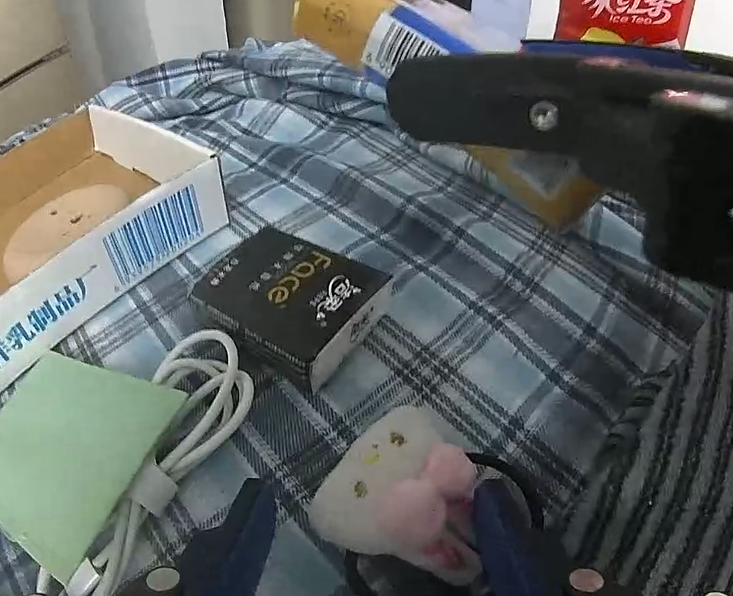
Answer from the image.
Compute the depth of the spot at pixel x=390, y=441 in camera coordinates. No need to be exact.
Answer:
12 cm
between the spot at pixel x=533, y=331 and the spot at pixel x=135, y=80 which is further from camera
Answer:
the spot at pixel x=135, y=80
What's the depth to the spot at pixel x=623, y=368? No need to be exact.
Answer:
16 cm
